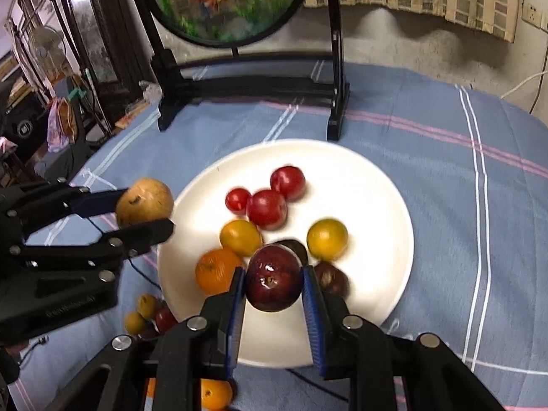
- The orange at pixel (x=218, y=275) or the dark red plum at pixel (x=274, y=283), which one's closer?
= dark red plum
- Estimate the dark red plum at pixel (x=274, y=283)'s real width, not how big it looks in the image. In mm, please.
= 25
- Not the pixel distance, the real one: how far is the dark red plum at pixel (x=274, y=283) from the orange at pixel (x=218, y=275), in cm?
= 12.0
